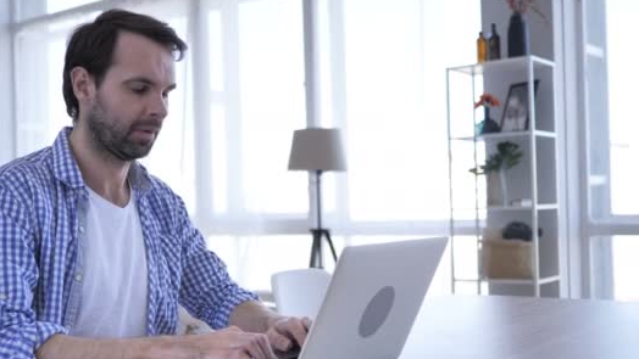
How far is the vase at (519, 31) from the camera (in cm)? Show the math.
Opposite edges: (516, 11), (517, 57)
True span: about 23.5 cm
Apparent span = sqrt((517 - 516)^2 + (57 - 11)^2) = 46 px
Focal length: about 820 px
Distance = focal length * true span / apparent span = 820 * 23.5 / 46 = 418.9 cm
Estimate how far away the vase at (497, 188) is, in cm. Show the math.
Opposite edges: (496, 171), (498, 205)
True span: about 17.3 cm
Apparent span = sqrt((498 - 496)^2 + (205 - 171)^2) = 34 px
Distance = focal length * true span / apparent span = 820 * 17.3 / 34 = 417.2 cm
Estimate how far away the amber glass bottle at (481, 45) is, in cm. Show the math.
Opposite edges: (481, 31), (482, 63)
True span: about 16.7 cm
Apparent span = sqrt((482 - 481)^2 + (63 - 31)^2) = 32 px
Distance = focal length * true span / apparent span = 820 * 16.7 / 32 = 427.9 cm
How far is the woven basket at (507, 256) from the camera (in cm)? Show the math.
Opposite edges: (482, 258), (532, 258)
True span: about 25.0 cm
Apparent span = 532 - 482 = 50 px
Distance = focal length * true span / apparent span = 820 * 25.0 / 50 = 410.0 cm
